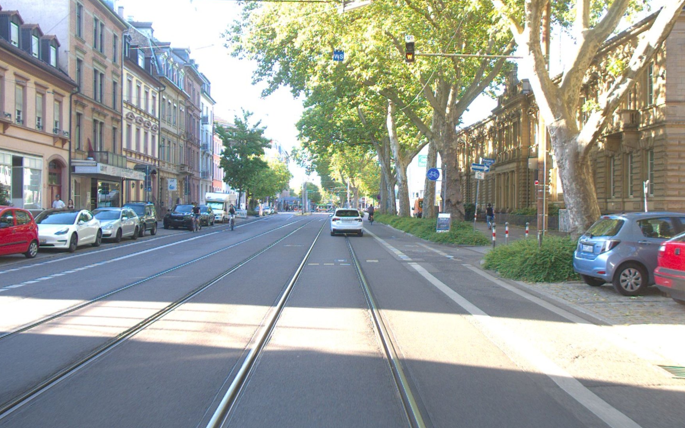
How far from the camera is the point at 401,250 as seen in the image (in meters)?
22.3

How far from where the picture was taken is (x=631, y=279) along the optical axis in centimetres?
1177

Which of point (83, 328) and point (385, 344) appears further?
point (83, 328)

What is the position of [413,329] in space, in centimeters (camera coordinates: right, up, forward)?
(88, -137, 791)

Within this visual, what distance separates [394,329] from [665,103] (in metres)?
27.5

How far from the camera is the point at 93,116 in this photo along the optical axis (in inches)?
1686

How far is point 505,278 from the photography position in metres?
14.5

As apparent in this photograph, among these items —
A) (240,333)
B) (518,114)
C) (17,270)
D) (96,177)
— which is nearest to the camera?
(240,333)

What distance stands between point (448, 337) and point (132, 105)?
158 feet

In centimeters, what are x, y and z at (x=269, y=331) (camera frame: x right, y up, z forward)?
(-89, -137, 775)

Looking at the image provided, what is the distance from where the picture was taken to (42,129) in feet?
116

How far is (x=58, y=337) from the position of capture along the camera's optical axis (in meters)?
7.40

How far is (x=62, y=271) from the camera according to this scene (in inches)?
614

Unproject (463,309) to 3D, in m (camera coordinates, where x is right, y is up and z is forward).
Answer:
(1.87, -1.41, 9.80)

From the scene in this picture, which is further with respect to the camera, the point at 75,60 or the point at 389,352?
the point at 75,60

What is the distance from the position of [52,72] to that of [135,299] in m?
28.7

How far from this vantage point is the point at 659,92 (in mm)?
30701

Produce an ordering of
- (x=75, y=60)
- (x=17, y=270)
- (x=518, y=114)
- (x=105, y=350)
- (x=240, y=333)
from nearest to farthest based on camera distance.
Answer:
(x=105, y=350), (x=240, y=333), (x=17, y=270), (x=75, y=60), (x=518, y=114)

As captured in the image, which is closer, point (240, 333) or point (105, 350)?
point (105, 350)

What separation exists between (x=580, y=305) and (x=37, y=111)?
32416 mm

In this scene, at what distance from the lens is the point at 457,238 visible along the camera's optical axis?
91.1 feet

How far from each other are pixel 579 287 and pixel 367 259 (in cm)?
680

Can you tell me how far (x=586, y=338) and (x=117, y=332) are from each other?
226 inches
